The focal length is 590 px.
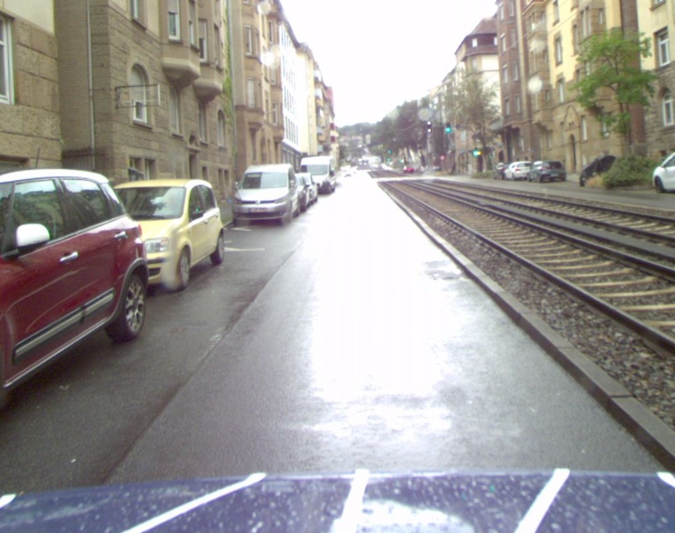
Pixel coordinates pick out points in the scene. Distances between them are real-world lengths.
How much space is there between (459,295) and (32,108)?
32.1 ft

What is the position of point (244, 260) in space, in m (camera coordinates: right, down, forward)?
(-1.79, -0.19, 11.76)

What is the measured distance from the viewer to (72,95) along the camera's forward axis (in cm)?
1610

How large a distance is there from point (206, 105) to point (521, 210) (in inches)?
577

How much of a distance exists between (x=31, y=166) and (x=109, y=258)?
8.40 meters

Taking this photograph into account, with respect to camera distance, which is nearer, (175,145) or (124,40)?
(124,40)

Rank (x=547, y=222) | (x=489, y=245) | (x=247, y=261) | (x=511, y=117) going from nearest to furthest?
(x=247, y=261)
(x=489, y=245)
(x=547, y=222)
(x=511, y=117)

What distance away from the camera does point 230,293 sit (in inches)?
341

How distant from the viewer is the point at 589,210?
1754cm

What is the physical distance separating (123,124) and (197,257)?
980cm

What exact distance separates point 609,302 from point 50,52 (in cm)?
1242

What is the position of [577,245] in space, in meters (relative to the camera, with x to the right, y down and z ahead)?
(4.44, -0.44, 10.74)

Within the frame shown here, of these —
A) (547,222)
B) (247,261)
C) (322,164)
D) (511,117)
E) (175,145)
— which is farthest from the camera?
(511,117)

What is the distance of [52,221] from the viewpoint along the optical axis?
4616mm

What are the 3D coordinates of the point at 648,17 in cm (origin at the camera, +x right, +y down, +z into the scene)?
(1717, -1368, 3007)

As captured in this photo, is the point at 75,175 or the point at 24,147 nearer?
the point at 24,147

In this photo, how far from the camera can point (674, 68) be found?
28.1m

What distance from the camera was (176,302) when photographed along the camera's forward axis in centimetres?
819

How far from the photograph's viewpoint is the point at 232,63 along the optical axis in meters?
30.8

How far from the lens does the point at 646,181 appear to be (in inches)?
984

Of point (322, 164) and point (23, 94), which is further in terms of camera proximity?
point (322, 164)

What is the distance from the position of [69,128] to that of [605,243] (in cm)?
1394

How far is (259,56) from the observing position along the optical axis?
36.0 m
